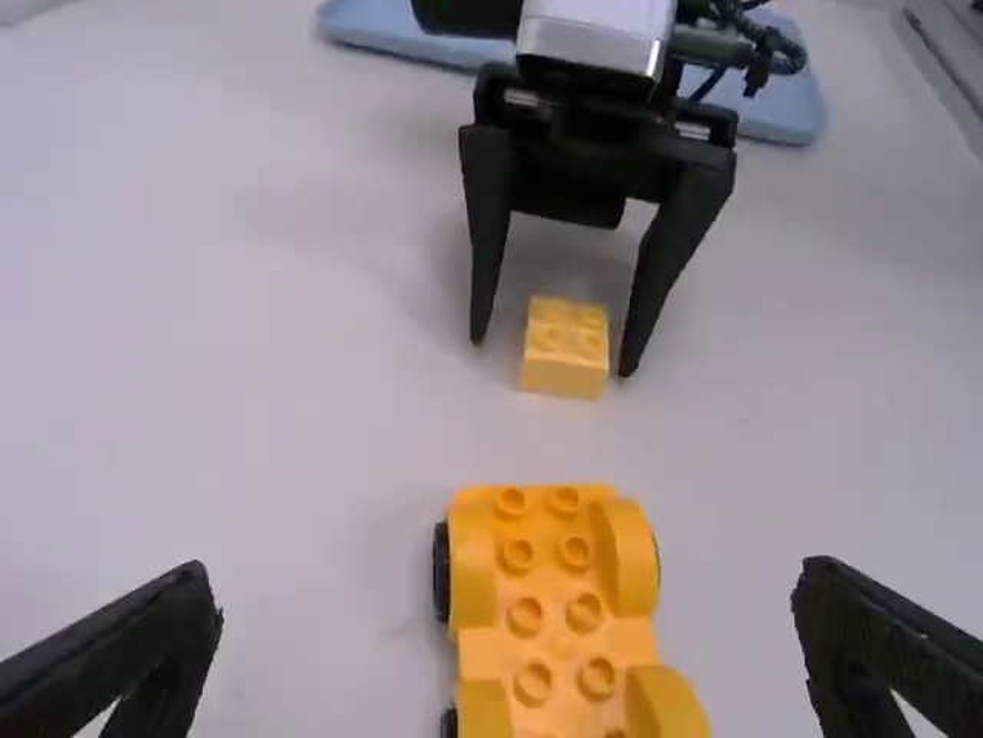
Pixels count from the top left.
Wider than 0.07 m? I mean the yellow-orange block at x=564, y=354. Write 1 for yes and 0 for no. 0
How far away does the yellow-orange block at x=564, y=354 sit from the point where this was shot? Give it in m. Roughly is fine. Tell me briefly. Approximately 0.22 m.
I want to know how far the yellow block at x=555, y=565 is from the camera. Give it in m. Roughly is fine. Tell me briefly. Roughly 0.17 m.
Measure the straight-line distance from the yellow-orange block at x=564, y=354 to the yellow block at x=555, y=565. Give it in m. Roughly is fine. Tell me briefly. roughly 0.08 m
